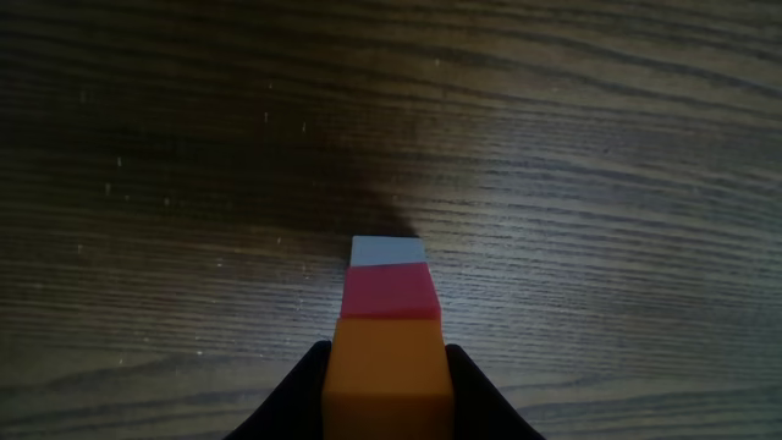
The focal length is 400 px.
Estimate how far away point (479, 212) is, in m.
0.147
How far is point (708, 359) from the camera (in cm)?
17.3
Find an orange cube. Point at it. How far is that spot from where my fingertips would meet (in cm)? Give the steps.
Where the fingertips would meet: pixel (383, 367), depth ≈ 9.6 cm
Orange cube: pixel (386, 386), depth ≈ 7.7 cm
Forward = object depth - fingertip depth = 7.7 - 9.6 = -1.9 cm
Right of the fingertips ≈ 0.1 cm
Down from the fingertips ≈ -0.3 cm
Distance = sqrt(forward^2 + right^2 + down^2) = sqrt((-1.9)^2 + 0.1^2 + (-0.3)^2) = 1.9 cm
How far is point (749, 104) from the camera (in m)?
0.139
